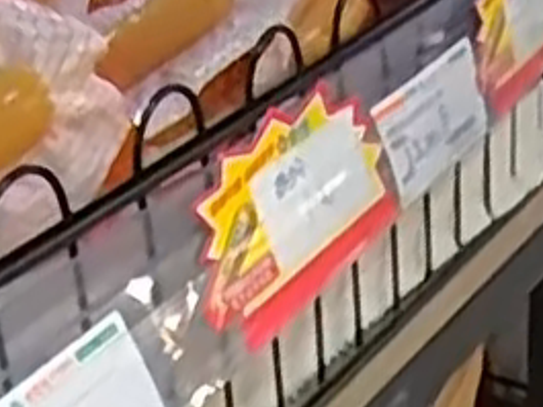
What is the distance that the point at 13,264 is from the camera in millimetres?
318

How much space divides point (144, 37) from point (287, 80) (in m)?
0.060

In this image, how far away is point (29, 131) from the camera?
1.165ft

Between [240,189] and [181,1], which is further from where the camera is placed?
[181,1]

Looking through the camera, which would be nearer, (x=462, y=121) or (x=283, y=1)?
(x=283, y=1)

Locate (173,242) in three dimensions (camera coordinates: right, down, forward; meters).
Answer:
(-0.030, 0.012, 0.371)

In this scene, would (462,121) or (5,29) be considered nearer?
(5,29)

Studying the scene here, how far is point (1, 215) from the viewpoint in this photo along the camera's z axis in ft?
1.173

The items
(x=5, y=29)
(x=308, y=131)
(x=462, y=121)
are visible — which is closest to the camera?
(x=5, y=29)

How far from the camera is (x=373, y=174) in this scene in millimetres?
447

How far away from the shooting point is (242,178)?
0.386m

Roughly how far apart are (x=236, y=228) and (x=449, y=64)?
0.499 ft

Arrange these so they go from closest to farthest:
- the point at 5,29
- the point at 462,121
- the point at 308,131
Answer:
the point at 5,29 → the point at 308,131 → the point at 462,121

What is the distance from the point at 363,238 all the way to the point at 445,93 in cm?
7.0

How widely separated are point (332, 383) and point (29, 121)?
7.66 inches

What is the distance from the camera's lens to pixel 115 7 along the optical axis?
480mm

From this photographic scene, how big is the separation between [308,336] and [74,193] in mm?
139

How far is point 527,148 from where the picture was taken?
0.609 metres

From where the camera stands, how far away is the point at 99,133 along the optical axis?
0.376 meters

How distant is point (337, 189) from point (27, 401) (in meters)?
0.150

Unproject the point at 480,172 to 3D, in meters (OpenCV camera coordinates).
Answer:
(0.095, -0.014, 0.567)

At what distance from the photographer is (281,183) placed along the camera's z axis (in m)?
0.406

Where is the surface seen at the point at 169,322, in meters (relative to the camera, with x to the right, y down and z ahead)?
(-0.032, 0.037, 0.381)
